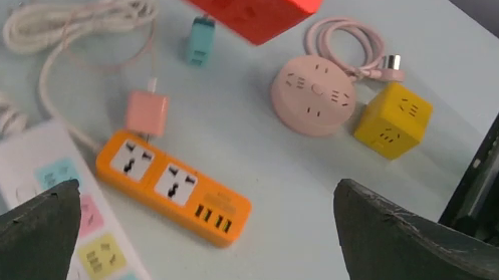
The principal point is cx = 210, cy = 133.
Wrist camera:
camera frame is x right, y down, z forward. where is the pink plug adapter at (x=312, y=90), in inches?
[4.8, -2.0, 20.4]
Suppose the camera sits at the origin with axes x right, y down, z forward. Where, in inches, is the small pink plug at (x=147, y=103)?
[-2.6, -1.2, 17.7]
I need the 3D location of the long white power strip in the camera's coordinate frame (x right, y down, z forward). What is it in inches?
[-6.6, 0.9, 16.0]
